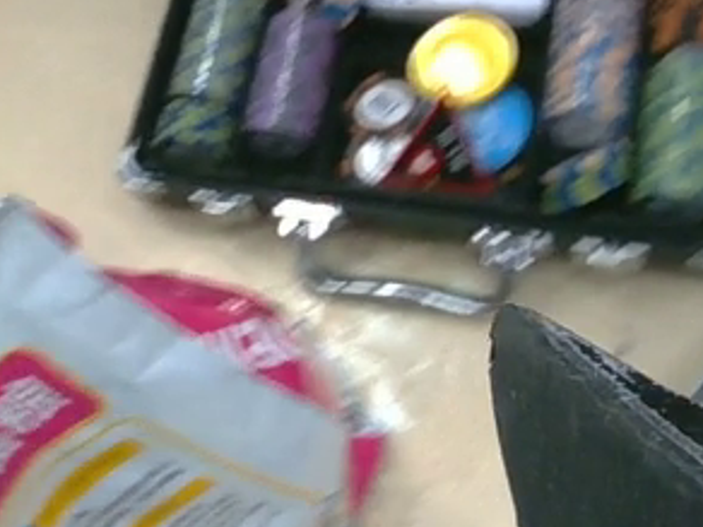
<question>i need the depth for point [470, 299]
No need to be exact.</question>
<answer>50 centimeters</answer>
<question>i need the depth for point [605, 443]
No need to be exact.</question>
<answer>11 centimeters</answer>
<question>i need the depth for point [34, 85]
No need to be exact.</question>
<answer>59 centimeters</answer>
<question>i need the depth for point [388, 273]
No need to be exact.</question>
<answer>52 centimeters</answer>
<question>i need the depth for point [1, 30]
No need to be exact.</question>
<answer>61 centimeters</answer>
<question>i need the depth for point [367, 323]
No need to be exact.</question>
<answer>51 centimeters</answer>
<question>please estimate depth for point [427, 263]
No need to be exact.</question>
<answer>51 centimeters</answer>
